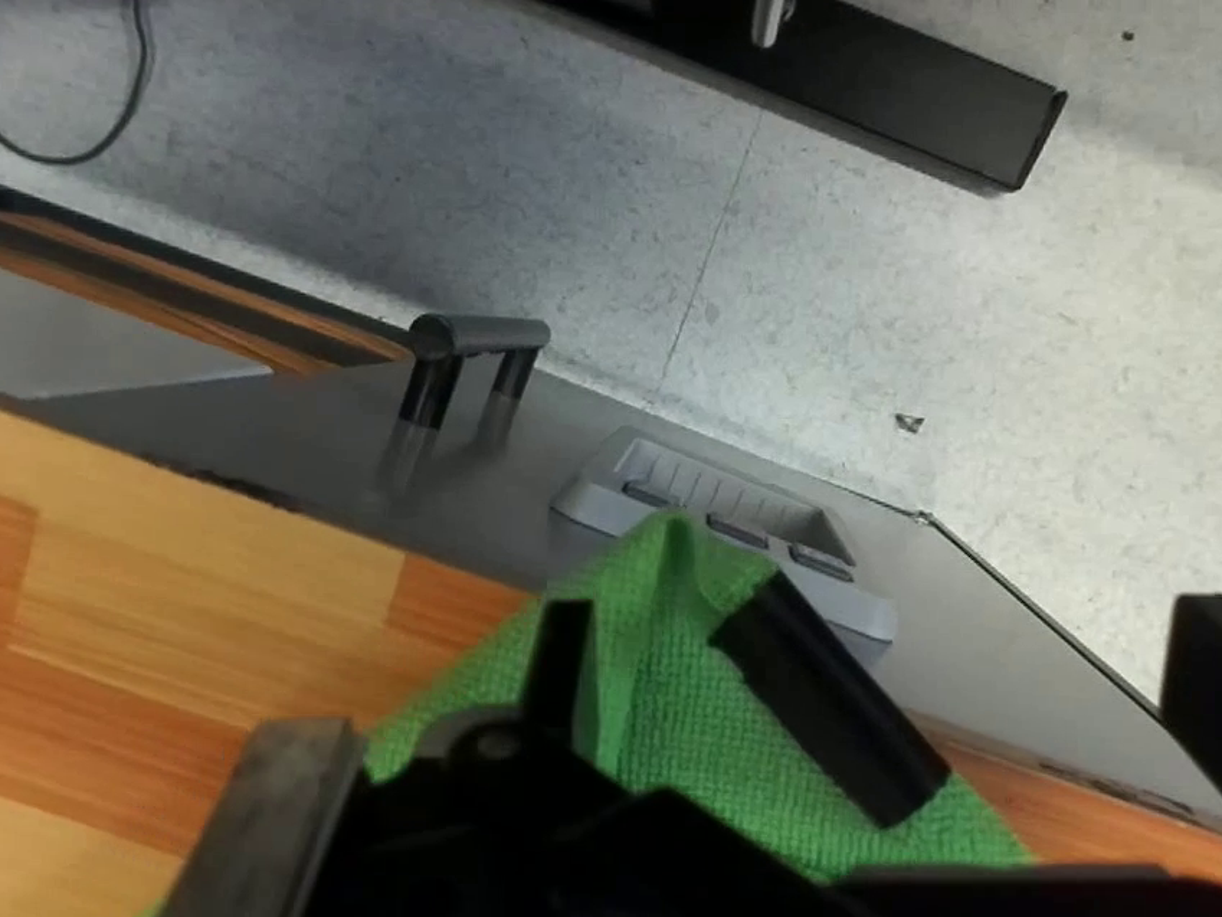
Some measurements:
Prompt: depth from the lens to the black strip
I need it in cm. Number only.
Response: 19.2

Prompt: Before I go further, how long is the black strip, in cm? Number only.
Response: 4.9

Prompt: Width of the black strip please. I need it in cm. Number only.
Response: 1.8

